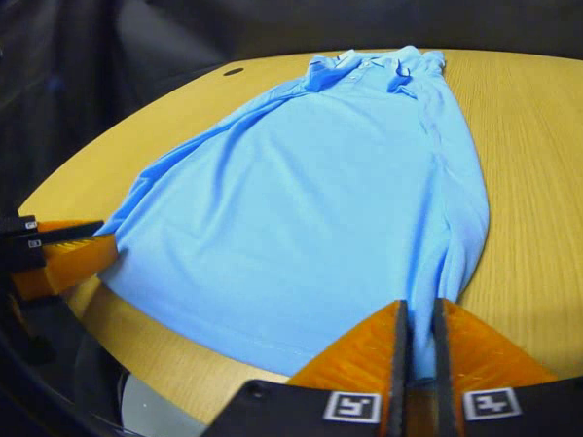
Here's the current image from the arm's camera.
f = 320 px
Give the 3D distance separating pixel (338, 134) and pixel (218, 65). Answer: 750 millimeters
Judging by depth only, is pixel (473, 326) nearer to the viewer than pixel (419, 37)? Answer: yes
distance camera pixel (401, 133) Answer: 288 millimeters
Between pixel (376, 353) and pixel (218, 65), which is at greater depth? Answer: pixel (218, 65)
